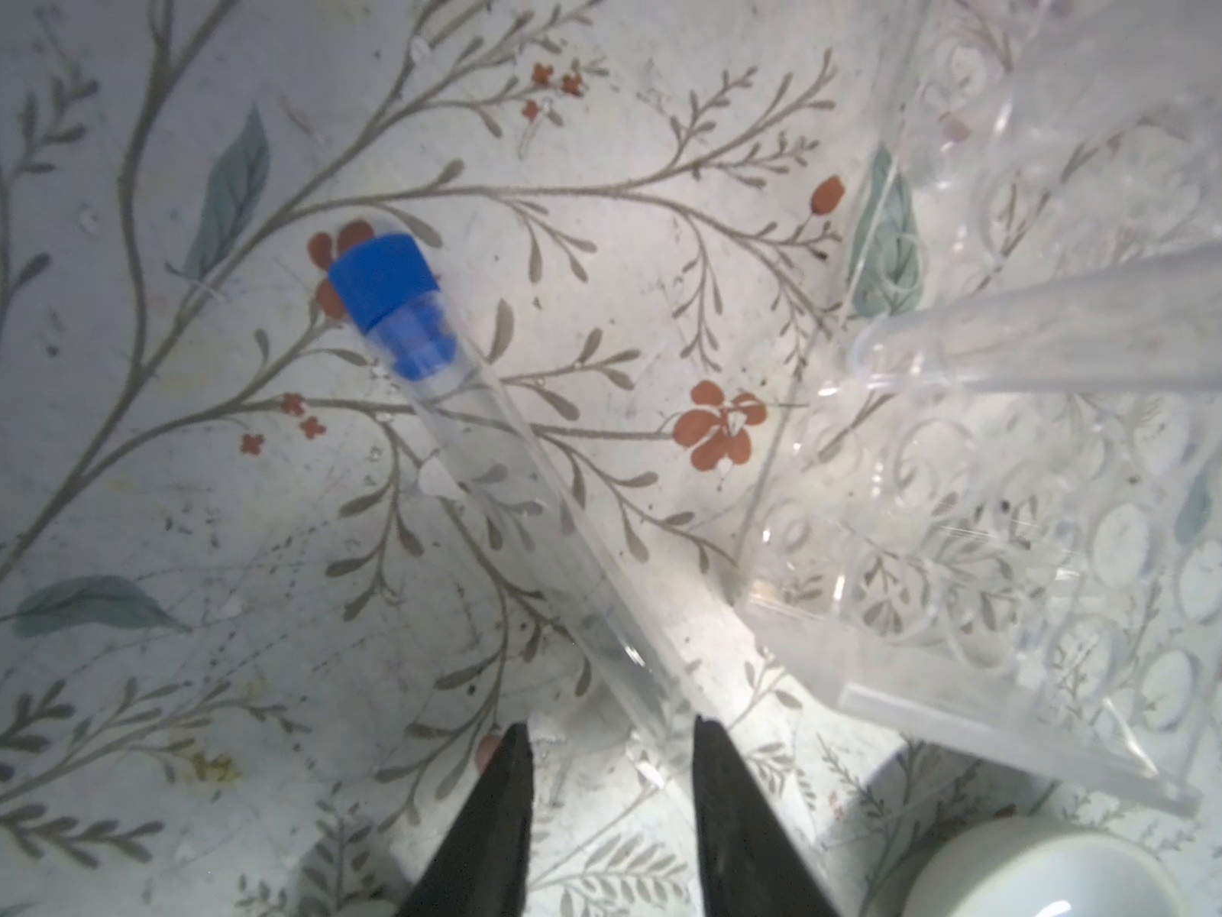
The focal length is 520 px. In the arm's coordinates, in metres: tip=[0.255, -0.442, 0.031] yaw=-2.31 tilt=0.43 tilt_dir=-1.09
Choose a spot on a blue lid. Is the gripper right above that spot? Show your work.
Blue lid: pixel (383, 281)
Where the gripper would land: (594, 712)
Offset right in the image ~ -0.037 m
Offset up in the image ~ 0.080 m
Image right, in the arm's axes = (cos(yaw), sin(yaw)) = (cos(-2.31), sin(-2.31)) = (-0.674, -0.739)
Image up, in the arm's axes = (-sin(yaw), cos(yaw)) = (0.739, -0.674)
Move = offset right * image right + offset up * image up = -0.037 * (-0.674, -0.739) + 0.080 * (0.739, -0.674) = (0.084, -0.027) m
Goal = tip + move = (0.255, -0.442) + (0.084, -0.027) = (0.339, -0.469) m
Length of the move = sqrt(0.084**2 + (-0.027)**2) = 0.088 m
Lined up (within 0.02 m)? 0.088 >= 0.02, so no
